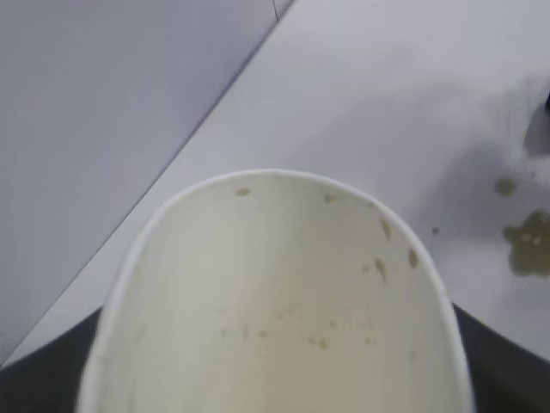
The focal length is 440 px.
The distance between the lens and point (x=166, y=314) is 111 millimetres.
The vector from point (x=166, y=314) to point (x=276, y=132) has a length of 264 millimetres.
distance from point (x=57, y=313) to point (x=307, y=128) is roughly 249 millimetres
The depth of point (x=307, y=128) is 355 millimetres.
The camera's distance to point (x=487, y=296) comes out to 281 millimetres.
Comparing point (x=76, y=151) with point (x=276, y=132), the object at greater depth is point (x=276, y=132).
Point (x=107, y=233) lies at roughly 367 millimetres from the camera.
From where the picture was taken, point (x=57, y=313) is about 358 millimetres away.
